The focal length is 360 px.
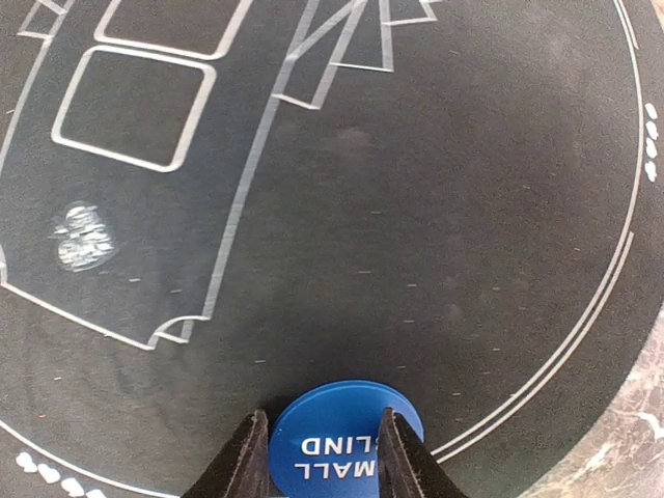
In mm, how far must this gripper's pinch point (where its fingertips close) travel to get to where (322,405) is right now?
11

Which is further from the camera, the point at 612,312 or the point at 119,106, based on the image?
the point at 612,312

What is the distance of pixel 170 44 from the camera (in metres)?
0.088

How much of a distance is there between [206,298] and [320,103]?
2.45 inches

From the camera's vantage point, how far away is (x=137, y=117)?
88mm

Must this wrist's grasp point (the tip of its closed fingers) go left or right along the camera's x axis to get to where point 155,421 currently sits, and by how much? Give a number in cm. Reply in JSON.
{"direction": "left", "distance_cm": 5.1}

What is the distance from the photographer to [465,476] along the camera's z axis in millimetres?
104

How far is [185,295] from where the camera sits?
0.300 ft

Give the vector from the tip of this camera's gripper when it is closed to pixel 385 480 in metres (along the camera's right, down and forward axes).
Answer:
(0.017, 0.012, -0.010)

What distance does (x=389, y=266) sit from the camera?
0.321ft

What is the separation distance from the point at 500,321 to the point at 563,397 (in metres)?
0.051

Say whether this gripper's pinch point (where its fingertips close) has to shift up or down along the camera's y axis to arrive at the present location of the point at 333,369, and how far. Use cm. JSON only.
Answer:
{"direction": "up", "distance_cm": 1.8}

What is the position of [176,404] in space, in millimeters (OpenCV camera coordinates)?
(-43, 45, 92)

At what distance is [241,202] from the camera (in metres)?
0.093

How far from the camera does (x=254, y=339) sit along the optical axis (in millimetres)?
94

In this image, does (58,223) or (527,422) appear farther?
(527,422)

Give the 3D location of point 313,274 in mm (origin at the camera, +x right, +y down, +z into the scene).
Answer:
(-2, 7, 95)

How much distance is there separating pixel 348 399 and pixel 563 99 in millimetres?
130

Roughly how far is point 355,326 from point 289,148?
0.170 feet

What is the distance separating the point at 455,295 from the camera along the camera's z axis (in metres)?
0.101

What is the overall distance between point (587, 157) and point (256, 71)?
122 millimetres

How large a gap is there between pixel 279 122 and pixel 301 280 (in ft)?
0.143

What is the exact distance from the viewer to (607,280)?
109 mm

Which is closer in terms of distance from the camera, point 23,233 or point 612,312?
point 23,233

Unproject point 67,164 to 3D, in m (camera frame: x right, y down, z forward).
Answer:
(-0.076, -0.026, 0.086)
